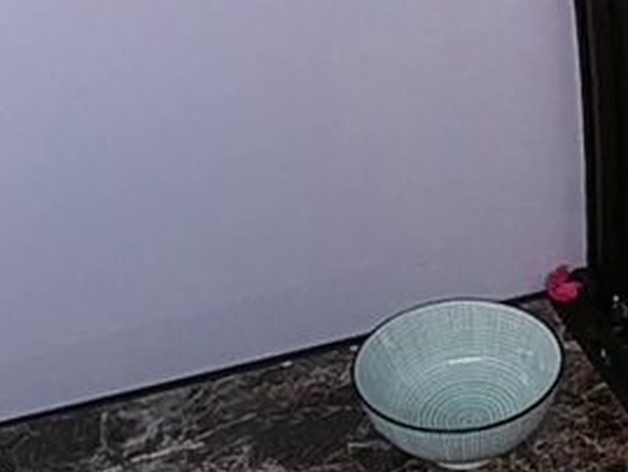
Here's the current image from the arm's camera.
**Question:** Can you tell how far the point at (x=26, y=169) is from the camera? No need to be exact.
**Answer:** 19 inches.

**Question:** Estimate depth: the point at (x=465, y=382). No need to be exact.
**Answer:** 18 inches.

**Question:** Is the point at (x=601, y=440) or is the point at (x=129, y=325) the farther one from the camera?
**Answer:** The point at (x=129, y=325).

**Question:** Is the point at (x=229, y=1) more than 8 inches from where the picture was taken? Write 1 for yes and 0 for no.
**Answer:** 1

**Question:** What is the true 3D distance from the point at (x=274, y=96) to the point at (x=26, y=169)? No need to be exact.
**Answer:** 6 inches.

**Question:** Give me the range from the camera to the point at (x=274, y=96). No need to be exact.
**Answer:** 20 inches.

